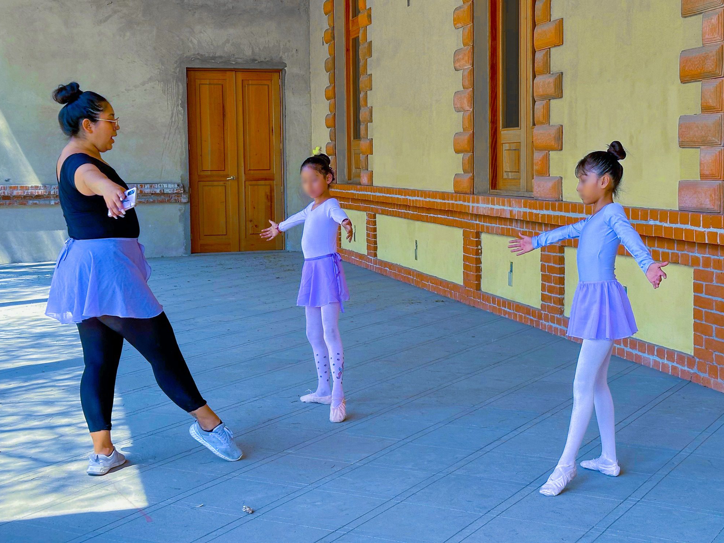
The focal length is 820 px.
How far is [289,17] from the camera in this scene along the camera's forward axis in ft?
45.3

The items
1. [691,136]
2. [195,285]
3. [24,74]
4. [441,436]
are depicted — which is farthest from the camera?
[24,74]

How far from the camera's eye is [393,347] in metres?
6.69

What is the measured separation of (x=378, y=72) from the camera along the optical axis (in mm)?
11150

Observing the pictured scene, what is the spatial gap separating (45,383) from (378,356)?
8.02 ft

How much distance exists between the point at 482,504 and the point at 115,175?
2327mm

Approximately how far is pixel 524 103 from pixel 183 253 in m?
7.29

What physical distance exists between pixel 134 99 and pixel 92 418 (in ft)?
32.6

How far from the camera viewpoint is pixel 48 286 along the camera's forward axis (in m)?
10.4

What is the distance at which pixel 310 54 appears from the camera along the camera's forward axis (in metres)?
14.0

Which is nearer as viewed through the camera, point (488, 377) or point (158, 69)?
point (488, 377)

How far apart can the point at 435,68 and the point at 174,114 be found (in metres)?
5.47

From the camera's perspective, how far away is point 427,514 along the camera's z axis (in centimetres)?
346

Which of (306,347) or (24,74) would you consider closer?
(306,347)

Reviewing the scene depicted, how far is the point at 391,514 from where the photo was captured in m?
3.46

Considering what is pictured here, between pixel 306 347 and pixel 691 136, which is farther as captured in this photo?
pixel 306 347

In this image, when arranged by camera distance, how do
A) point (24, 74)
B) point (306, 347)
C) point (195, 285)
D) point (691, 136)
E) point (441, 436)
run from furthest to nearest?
1. point (24, 74)
2. point (195, 285)
3. point (306, 347)
4. point (691, 136)
5. point (441, 436)

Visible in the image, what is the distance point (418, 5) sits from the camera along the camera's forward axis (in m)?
9.64

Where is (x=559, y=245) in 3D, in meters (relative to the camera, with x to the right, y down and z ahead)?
(1.69, -0.22, 7.02)

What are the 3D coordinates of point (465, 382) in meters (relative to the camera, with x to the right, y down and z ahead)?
(0.71, 0.76, 5.59)

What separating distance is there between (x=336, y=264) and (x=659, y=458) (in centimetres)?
207

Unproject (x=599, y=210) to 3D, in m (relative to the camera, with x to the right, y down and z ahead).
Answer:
(1.10, -0.28, 3.78)

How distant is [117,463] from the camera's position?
4077 mm
